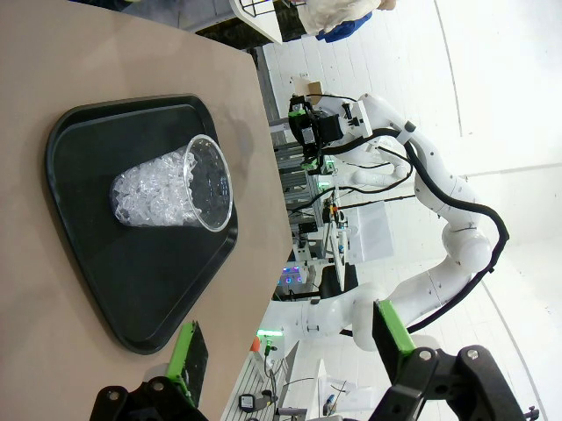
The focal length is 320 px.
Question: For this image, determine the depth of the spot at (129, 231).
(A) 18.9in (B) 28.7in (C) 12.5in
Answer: C

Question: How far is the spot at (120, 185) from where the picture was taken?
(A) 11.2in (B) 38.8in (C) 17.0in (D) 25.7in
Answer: A

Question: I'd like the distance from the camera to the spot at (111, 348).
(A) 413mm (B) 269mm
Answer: B

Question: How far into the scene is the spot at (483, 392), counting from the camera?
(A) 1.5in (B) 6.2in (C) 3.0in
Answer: C

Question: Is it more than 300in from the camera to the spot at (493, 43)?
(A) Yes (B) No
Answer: B

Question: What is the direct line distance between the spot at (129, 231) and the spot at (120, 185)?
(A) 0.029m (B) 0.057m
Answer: B

